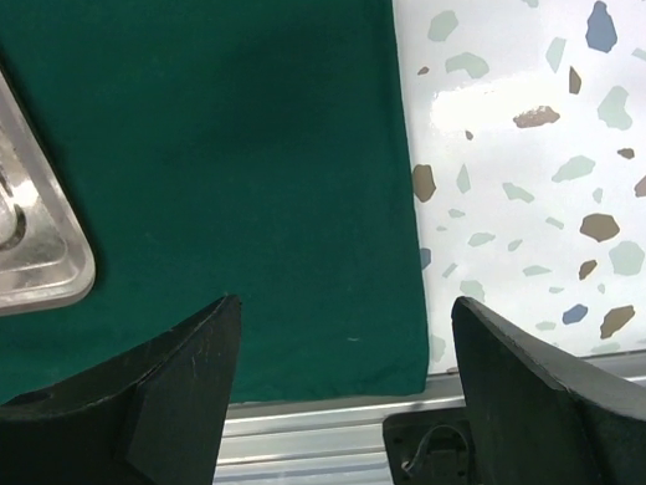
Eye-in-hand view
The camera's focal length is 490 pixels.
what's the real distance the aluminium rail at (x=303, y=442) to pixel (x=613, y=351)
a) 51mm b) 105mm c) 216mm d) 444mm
c
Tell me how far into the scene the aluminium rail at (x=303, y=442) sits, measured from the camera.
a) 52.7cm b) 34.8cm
b
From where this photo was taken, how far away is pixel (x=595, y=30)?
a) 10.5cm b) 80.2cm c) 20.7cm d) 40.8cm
c
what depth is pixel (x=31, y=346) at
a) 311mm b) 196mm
a
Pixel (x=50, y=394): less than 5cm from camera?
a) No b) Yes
a
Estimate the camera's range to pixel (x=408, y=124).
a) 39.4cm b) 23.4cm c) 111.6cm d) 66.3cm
b
